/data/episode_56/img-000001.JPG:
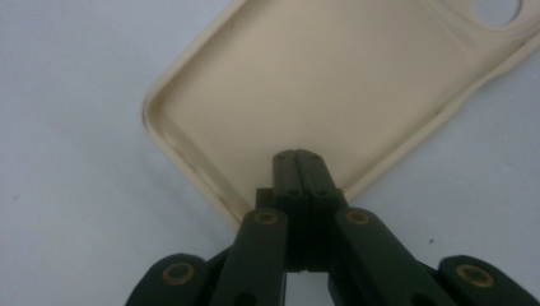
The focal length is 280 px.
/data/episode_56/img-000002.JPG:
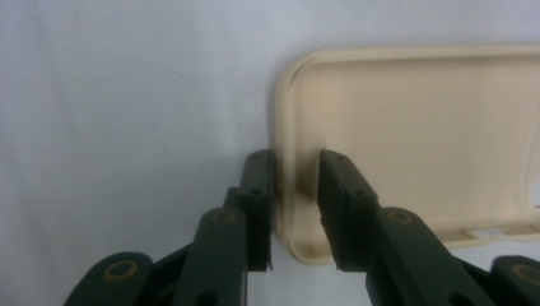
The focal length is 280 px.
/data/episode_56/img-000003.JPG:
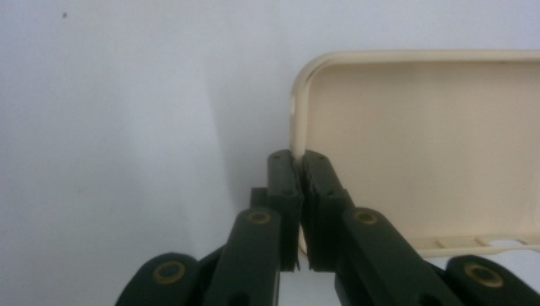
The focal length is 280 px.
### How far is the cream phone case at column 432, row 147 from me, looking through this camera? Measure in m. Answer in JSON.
{"answer_m": 0.088}

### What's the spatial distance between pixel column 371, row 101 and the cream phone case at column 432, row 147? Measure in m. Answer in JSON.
{"answer_m": 0.026}

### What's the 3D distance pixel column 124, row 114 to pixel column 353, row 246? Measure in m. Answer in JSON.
{"answer_m": 0.127}

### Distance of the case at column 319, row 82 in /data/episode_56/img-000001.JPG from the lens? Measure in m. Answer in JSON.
{"answer_m": 0.111}

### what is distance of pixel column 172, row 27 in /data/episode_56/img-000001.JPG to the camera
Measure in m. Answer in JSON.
{"answer_m": 0.114}

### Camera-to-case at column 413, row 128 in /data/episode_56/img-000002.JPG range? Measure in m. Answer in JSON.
{"answer_m": 0.111}

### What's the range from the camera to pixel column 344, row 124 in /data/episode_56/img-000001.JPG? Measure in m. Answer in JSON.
{"answer_m": 0.111}

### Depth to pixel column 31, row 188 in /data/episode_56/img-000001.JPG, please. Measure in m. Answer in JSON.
{"answer_m": 0.126}

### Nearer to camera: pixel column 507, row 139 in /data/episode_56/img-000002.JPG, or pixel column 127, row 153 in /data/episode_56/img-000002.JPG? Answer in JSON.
{"answer": "pixel column 127, row 153 in /data/episode_56/img-000002.JPG"}

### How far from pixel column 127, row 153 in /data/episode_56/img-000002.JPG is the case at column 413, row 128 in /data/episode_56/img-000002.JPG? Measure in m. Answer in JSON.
{"answer_m": 0.109}

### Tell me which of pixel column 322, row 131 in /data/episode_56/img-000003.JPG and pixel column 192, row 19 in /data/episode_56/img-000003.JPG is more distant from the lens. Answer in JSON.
{"answer": "pixel column 192, row 19 in /data/episode_56/img-000003.JPG"}

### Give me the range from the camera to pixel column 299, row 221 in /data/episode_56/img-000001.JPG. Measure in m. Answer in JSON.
{"answer_m": 0.074}

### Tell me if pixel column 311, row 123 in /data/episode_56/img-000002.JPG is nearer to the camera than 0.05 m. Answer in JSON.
{"answer": false}

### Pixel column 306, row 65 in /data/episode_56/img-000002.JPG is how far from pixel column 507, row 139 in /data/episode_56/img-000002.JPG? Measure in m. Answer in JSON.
{"answer_m": 0.099}

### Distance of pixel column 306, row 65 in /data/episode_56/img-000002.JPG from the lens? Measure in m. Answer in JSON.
{"answer_m": 0.095}

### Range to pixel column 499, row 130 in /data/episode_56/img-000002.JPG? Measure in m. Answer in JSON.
{"answer_m": 0.120}

